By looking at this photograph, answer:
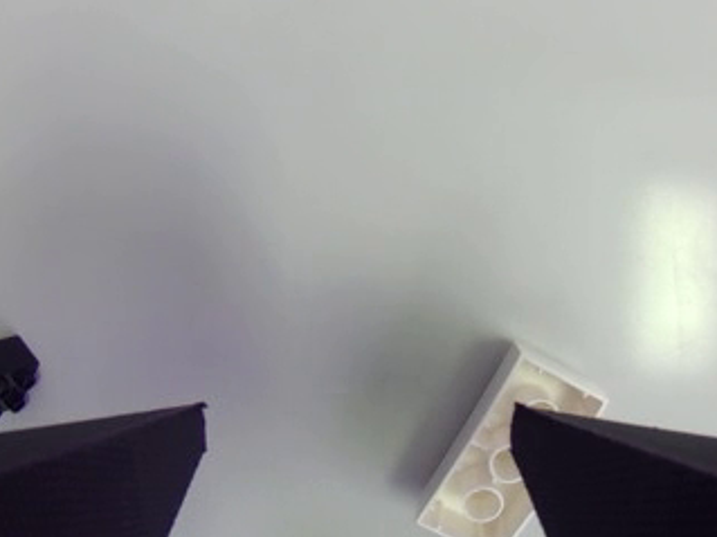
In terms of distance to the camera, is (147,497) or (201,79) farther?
(201,79)

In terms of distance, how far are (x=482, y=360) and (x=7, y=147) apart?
0.228m

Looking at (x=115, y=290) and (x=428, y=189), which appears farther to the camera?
(x=115, y=290)

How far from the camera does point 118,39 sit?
0.183m

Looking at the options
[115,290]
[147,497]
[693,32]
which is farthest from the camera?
[115,290]

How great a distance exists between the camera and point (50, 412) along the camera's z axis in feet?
0.653

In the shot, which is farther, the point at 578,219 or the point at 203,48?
the point at 203,48

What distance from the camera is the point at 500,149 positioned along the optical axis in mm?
157

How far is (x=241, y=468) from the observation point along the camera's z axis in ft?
0.592

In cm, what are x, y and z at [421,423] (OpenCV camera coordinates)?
(2.1, 5.2, 16.7)

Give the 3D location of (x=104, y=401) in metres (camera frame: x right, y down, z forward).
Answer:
(-0.107, 0.055, 0.192)

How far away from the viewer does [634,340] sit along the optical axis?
5.98 inches

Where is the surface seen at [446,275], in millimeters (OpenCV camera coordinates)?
(28, 2, 163)

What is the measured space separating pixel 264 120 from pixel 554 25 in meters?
0.106

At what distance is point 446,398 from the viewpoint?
0.165m

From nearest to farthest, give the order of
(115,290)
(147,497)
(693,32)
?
(147,497)
(693,32)
(115,290)

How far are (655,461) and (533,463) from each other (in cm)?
4.2

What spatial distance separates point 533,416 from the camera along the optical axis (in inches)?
3.93

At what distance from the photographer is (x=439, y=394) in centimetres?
16.5

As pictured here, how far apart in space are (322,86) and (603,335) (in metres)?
0.126

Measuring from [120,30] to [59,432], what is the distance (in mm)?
177

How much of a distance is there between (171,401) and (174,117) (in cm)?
10.8

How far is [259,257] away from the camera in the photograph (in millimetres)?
174
